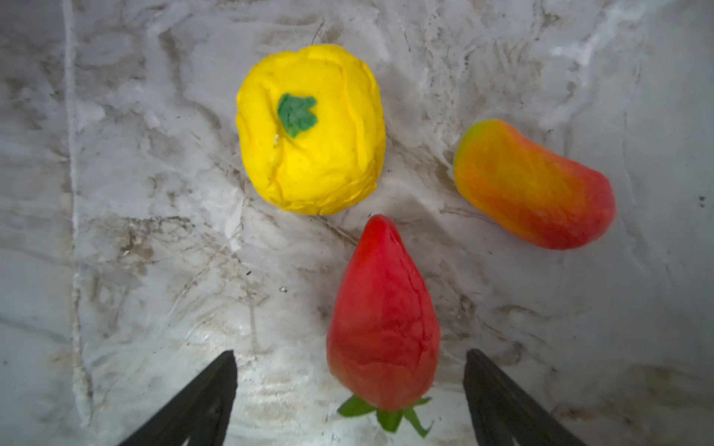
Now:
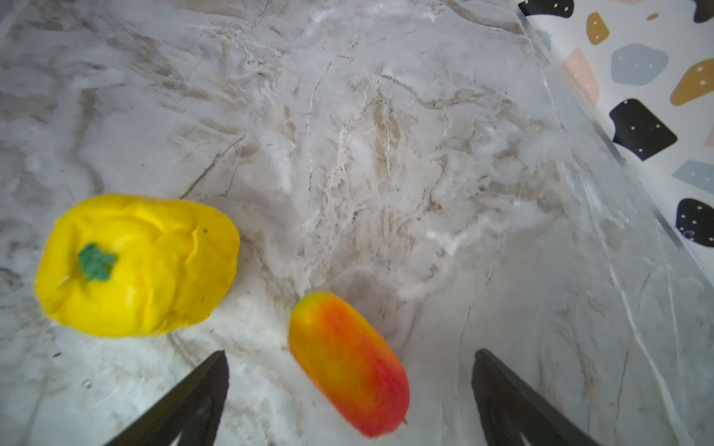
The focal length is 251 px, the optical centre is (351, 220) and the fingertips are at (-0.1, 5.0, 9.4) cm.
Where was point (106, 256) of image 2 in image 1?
[305, 100]
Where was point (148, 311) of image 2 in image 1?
[361, 146]
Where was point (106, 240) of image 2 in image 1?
[297, 86]
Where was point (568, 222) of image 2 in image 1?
out of view
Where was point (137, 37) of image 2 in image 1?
out of view
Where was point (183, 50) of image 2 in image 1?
out of view
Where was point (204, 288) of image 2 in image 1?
[384, 133]
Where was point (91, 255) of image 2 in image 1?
[291, 105]
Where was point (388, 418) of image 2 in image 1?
[604, 213]
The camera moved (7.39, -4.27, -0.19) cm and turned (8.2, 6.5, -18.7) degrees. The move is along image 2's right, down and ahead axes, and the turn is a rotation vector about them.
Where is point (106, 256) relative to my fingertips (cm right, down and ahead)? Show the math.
Match in image 1: (305, 100)
Lens distortion: small
Corrected for the turn = (305, 100) rotated by (-8.2, -6.5, 18.7) degrees = (313, 127)
Shift in x = 313 − 106 = 207 px
Pixels from centre = 313 − 351 = -38 px
Depth = (focal length × move right − pixels from centre × move ahead) ÷ shift = (251 × 7.39 − (-38) × (-0.19)) ÷ 207 = (1854.89 − 7.22) ÷ 207 = 1847.67 ÷ 207 = 8.9 cm
Right of the camera = (x − centre x) × depth ÷ focal length = (106 − 351) × 8.9 ÷ 251 = -8.7 cm
Down from the camera = (y − centre y) × depth ÷ focal length = (256 − 220) × 8.9 ÷ 251 = 1.3 cm
Offset = (right, down, depth) − fingertips = (-8.7, 1.3, 8.9) − (-0.1, 5.0, 9.4) = (-8.6, -3.7, -0.5) cm
Between the fingers? no
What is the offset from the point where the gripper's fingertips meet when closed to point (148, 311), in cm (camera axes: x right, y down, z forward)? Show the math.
Match in image 1: (361, 146)
Lens distortion: small
Corrected for the turn = (361, 146) rotated by (-8.2, -6.5, 18.7) degrees = (350, 186)
Shift in x = 350 − 148 = 202 px
Pixels from centre = 350 − 351 = -1 px
Depth = (focal length × move right − pixels from centre × move ahead) ÷ shift = (251 × 7.39 − (-1) × (-0.19)) ÷ 202 = (1854.89 − 0.19) ÷ 202 = 1854.7 ÷ 202 = 9.2 cm
Right of the camera ≈ -7.4 cm
Down from the camera ≈ 3.1 cm
Offset = (right, down, depth) − fingertips = (-7.4, 3.1, 9.2) − (-0.1, 5.0, 9.4) = (-7.3, -1.9, -0.2) cm
Between the fingers? no
